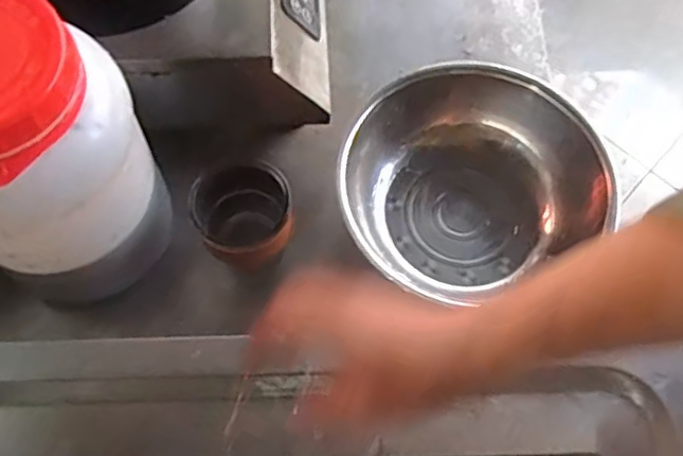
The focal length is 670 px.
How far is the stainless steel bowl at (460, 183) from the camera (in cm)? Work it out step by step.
Edges: (336, 183), (616, 183)
Real span ~ 29.1 cm
Apparent span = 616 - 336 = 280 px
Depth = focal length * real span / apparent span = 670 * 29.1 / 280 = 69.6 cm
